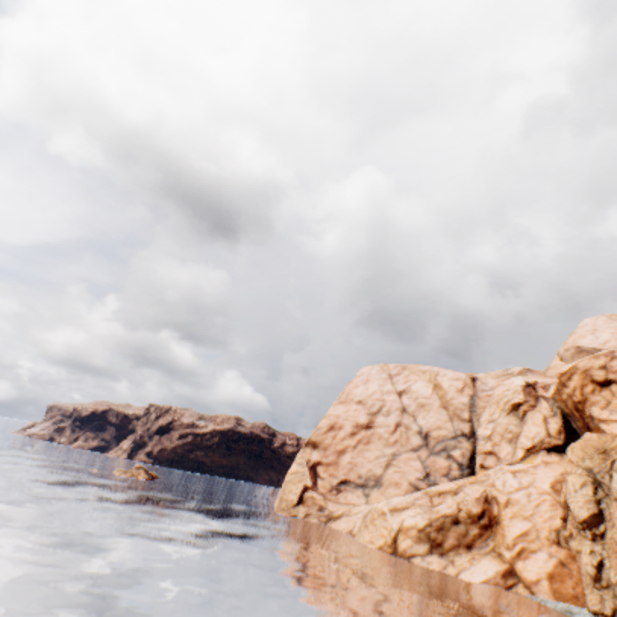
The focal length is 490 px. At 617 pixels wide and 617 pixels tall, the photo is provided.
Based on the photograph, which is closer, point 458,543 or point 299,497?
point 458,543

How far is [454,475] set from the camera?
75.9 meters

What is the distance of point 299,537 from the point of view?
5324 centimetres

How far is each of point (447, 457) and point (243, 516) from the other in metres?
33.8

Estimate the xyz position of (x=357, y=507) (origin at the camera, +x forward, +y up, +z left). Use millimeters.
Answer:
(70435, -27371, -6288)

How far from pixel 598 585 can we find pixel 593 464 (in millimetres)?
9278

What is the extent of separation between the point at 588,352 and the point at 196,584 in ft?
237

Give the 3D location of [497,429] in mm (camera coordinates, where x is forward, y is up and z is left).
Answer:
(67062, -15624, -24345)

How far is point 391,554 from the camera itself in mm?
53836

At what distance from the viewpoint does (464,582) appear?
4579 centimetres

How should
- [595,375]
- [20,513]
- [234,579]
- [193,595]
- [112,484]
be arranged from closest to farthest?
[193,595] → [234,579] → [20,513] → [595,375] → [112,484]

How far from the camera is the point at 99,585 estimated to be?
82.0 feet

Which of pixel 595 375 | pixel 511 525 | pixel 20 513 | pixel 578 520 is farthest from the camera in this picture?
pixel 595 375

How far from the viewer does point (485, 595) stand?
42.2 m

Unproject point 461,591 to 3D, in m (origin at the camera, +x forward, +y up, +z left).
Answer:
(41.53, -22.39, -11.88)

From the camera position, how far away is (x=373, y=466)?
80995 mm

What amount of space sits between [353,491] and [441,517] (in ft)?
89.1

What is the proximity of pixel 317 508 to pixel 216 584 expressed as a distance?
147ft

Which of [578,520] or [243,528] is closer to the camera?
[578,520]

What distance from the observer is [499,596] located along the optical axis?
42677 millimetres

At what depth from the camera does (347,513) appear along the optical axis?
229ft

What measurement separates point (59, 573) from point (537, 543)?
4266cm
